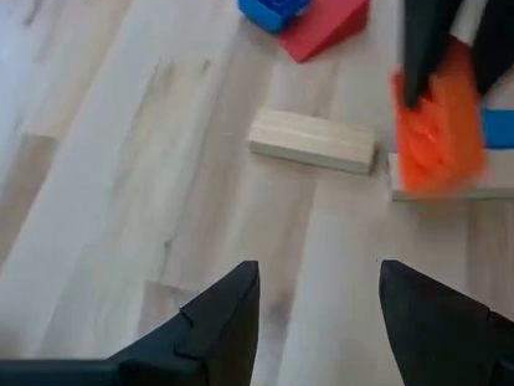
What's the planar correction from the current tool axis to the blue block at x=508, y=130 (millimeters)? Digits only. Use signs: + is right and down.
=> (+119, -20)
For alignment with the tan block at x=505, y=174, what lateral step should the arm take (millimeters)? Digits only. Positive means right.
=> +112
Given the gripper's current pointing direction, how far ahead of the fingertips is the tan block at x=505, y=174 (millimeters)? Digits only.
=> 116
